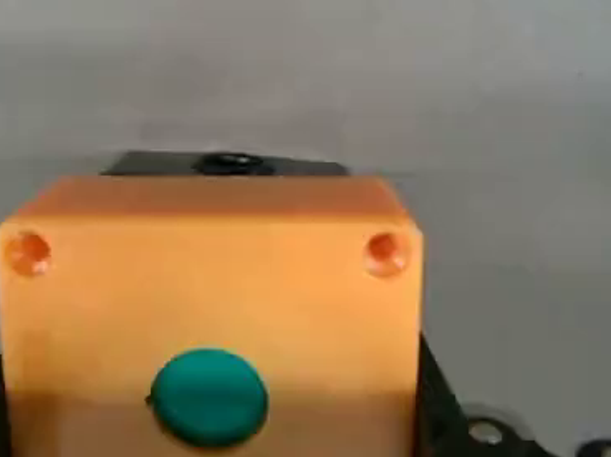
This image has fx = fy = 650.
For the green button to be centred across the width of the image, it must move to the right.
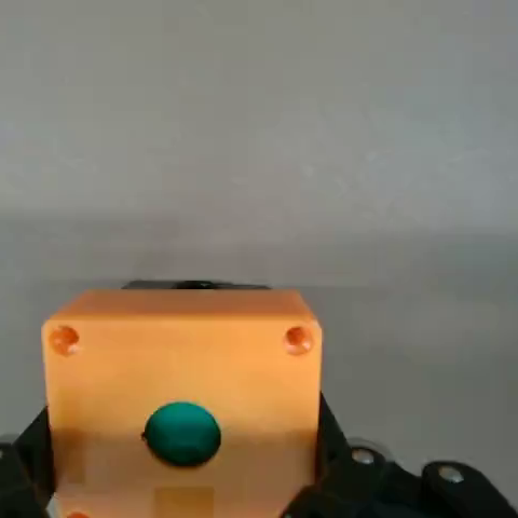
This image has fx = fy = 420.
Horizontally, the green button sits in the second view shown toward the left.
